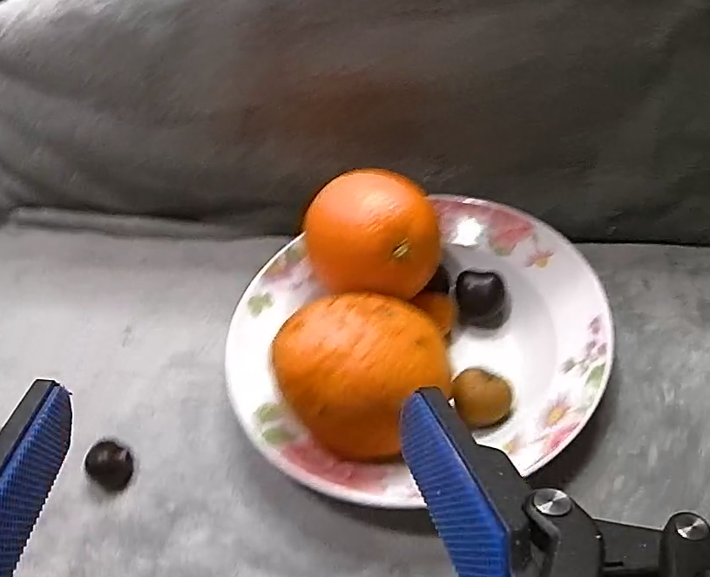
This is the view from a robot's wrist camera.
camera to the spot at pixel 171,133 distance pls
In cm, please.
29.4 centimetres
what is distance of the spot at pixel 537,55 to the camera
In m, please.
0.236 metres
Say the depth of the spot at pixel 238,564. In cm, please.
19.9 centimetres
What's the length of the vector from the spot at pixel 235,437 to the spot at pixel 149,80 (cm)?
19.8 centimetres
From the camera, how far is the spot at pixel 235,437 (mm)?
245 millimetres
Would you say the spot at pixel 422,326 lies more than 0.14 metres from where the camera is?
yes
